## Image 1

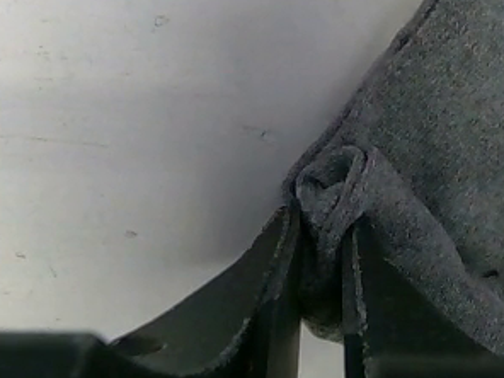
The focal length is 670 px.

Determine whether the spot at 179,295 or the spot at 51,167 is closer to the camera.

the spot at 51,167

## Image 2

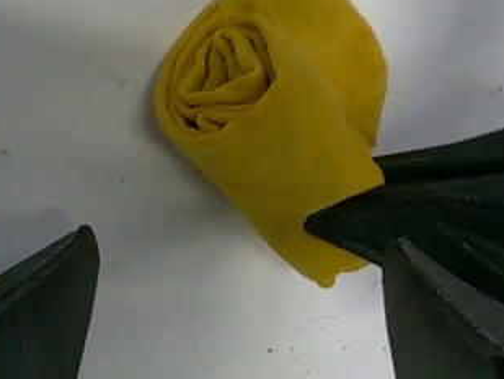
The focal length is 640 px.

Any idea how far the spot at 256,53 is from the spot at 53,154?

2.4 inches

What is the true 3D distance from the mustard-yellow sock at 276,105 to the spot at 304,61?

0.6 inches

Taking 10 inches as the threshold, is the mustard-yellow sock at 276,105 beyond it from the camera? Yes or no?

no

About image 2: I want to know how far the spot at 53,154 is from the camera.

6.5 inches

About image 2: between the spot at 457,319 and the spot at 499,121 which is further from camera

the spot at 499,121

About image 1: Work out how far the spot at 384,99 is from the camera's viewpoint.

5.7 inches

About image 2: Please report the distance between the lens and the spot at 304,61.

6.7 inches

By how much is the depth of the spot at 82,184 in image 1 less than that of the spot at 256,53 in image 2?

1.2 inches

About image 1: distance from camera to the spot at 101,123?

5.3 inches

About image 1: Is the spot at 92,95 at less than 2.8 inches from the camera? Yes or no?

no

